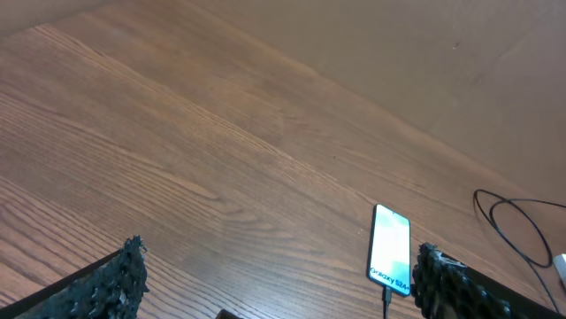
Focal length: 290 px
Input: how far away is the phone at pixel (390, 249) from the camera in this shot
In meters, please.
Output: ~0.498 meters
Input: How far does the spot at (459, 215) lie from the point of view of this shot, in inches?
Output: ~25.5 inches
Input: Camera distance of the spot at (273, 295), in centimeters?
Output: ~37.9 centimeters
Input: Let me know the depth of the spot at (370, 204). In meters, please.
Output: ~0.562 meters
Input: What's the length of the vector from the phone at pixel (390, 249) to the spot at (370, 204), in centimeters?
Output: ~9.5 centimeters
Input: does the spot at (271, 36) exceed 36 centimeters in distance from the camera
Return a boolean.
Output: True
